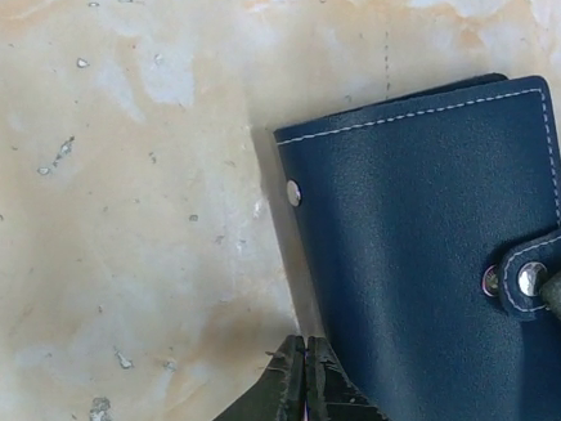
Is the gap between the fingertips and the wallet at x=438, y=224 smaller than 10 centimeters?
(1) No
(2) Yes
(2)

